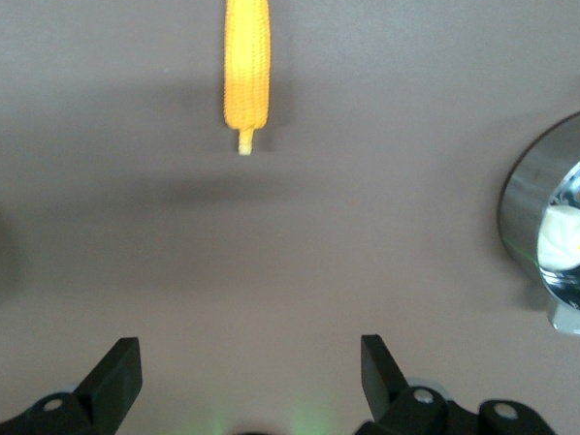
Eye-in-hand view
> In the gripper's camera frame: up or down to point at the yellow corn cob at 247,18?
Go up to aim at the yellow corn cob at 247,18.
> Quick one: lateral offset from the jaws to the yellow corn cob at 247,18, in inches?
Best guess: 0.6 inches to the left.
> The yellow corn cob at 247,18: how far in front of the fingers, along the direction the hand points, in inches?
About 9.1 inches, forward only.
